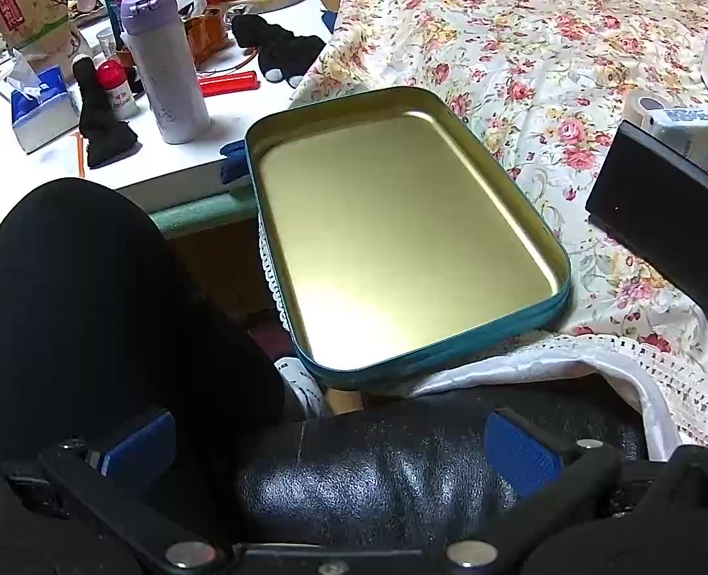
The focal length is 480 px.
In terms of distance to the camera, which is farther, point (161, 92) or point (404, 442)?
point (161, 92)

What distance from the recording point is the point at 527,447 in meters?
0.11

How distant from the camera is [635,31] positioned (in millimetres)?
444

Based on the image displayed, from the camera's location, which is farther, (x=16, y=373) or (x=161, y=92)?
(x=161, y=92)

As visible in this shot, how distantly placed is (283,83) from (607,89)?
1.259ft

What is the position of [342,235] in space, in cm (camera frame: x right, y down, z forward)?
(-0.9, -4.1, 38.1)

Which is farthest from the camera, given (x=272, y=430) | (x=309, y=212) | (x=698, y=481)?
(x=309, y=212)

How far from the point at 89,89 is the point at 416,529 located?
0.59m

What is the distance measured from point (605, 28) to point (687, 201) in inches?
13.63

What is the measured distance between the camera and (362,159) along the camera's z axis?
439 millimetres

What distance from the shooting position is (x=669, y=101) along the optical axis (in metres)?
0.36

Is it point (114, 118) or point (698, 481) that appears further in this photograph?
point (114, 118)

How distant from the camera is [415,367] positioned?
289 mm

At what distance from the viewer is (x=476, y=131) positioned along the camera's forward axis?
41.7cm

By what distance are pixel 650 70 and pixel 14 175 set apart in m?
0.77

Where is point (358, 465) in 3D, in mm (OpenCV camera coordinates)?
(3, 91, 233)

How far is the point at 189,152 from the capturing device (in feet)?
1.60

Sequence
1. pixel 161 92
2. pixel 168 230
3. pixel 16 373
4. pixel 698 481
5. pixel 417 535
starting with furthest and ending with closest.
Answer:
pixel 168 230 → pixel 161 92 → pixel 417 535 → pixel 16 373 → pixel 698 481

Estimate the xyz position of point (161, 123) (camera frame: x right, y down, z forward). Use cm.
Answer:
(-21.2, -18.5, 48.2)

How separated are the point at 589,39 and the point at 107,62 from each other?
22.69 inches

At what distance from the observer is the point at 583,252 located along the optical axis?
12.26 inches

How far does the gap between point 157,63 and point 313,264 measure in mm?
274

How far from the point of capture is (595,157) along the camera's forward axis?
1.078 feet
